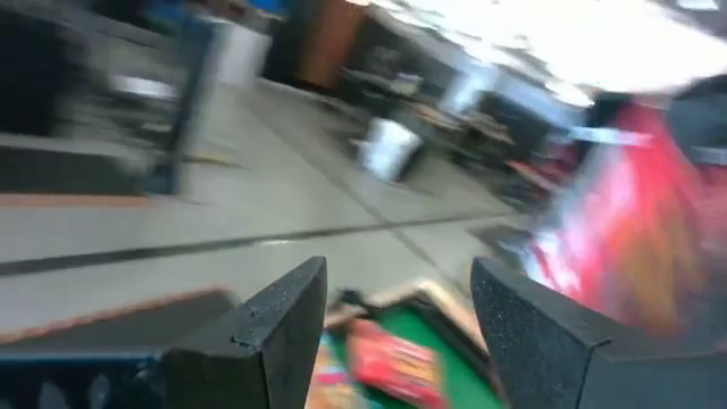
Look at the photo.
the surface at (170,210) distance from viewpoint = 205 cm
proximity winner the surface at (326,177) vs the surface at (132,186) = The surface at (132,186)
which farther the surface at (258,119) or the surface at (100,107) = The surface at (258,119)
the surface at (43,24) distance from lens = 181 cm
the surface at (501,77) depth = 495 cm
